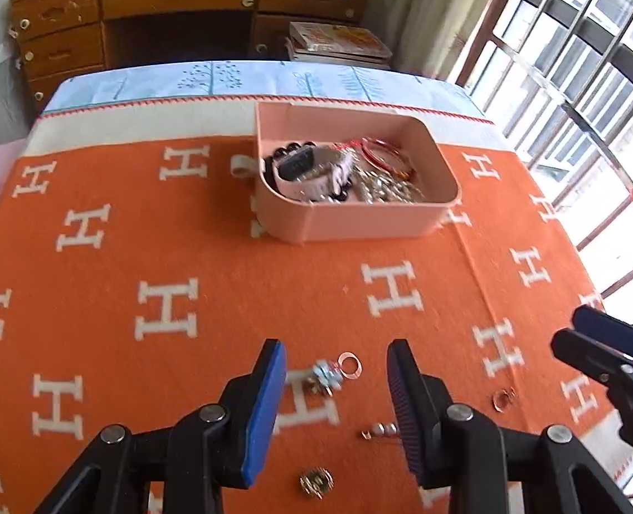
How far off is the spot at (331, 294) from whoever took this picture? 25.8 cm
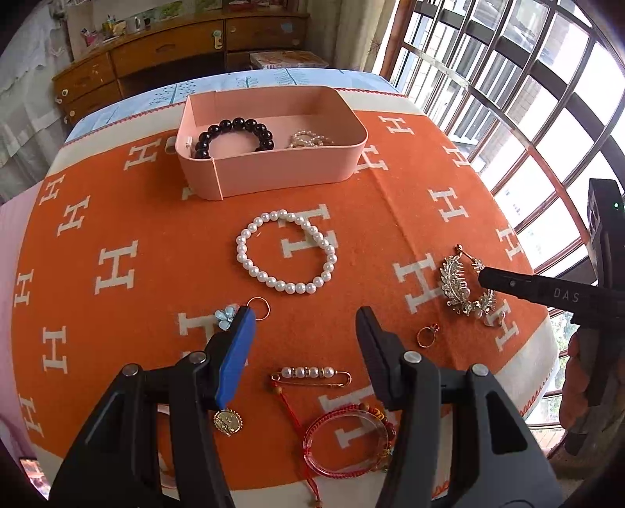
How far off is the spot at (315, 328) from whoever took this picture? 16.2 cm
